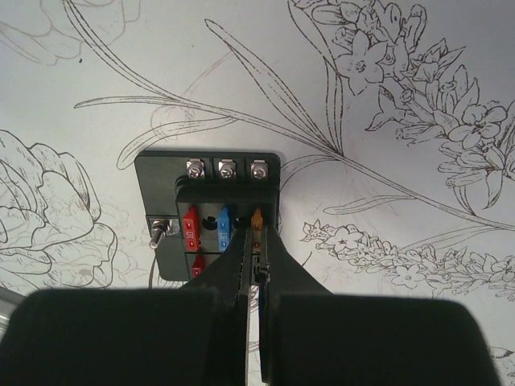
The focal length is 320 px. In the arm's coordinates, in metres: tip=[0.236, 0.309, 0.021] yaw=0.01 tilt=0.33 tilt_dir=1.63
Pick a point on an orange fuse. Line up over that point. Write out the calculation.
Orange fuse: at (257, 218)
Spot straight below the gripper: (250, 205)
Gap right in the image ≈ 0.004 m
Gap up in the image ≈ 0.007 m (measured parallel to the ground, though from here the point appears below the landing spot)
Image right, in the arm's axes = (cos(yaw), sin(yaw)) = (cos(0.01), sin(0.01)) = (1.000, 0.010)
Image up, in the arm's axes = (-sin(yaw), cos(yaw)) = (-0.010, 1.000)
Move = gap right × image right + gap up × image up = 0.004 × (1.000, 0.010) + 0.007 × (-0.010, 1.000) = (0.004, 0.007) m
New position = tip + move = (0.236, 0.309) + (0.004, 0.007) = (0.240, 0.316) m
Length of the move = √(0.004² + 0.007²) = 0.008 m
Lined up to begin with (within 0.02 m)? 0.008 < 0.02, so yes
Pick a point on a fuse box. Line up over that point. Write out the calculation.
Fuse box: at (205, 212)
Spot straight below the gripper: (250, 205)
Gap right in the image ≈ -0.021 m
Gap up in the image ≈ 0.006 m (measured parallel to the ground, though from here the point appears below the landing spot)
Image right, in the arm's axes = (cos(yaw), sin(yaw)) = (cos(0.01), sin(0.01)) = (1.000, 0.010)
Image up, in the arm's axes = (-sin(yaw), cos(yaw)) = (-0.010, 1.000)
Move = gap right × image right + gap up × image up = -0.021 × (1.000, 0.010) + 0.006 × (-0.010, 1.000) = (-0.021, 0.006) m
New position = tip + move = (0.236, 0.309) + (-0.021, 0.006) = (0.215, 0.315) m
Length of the move = √((-0.021)² + 0.006²) = 0.022 m
Lined up to begin with (within 0.02 m)? 0.022 ≥ 0.02, so no
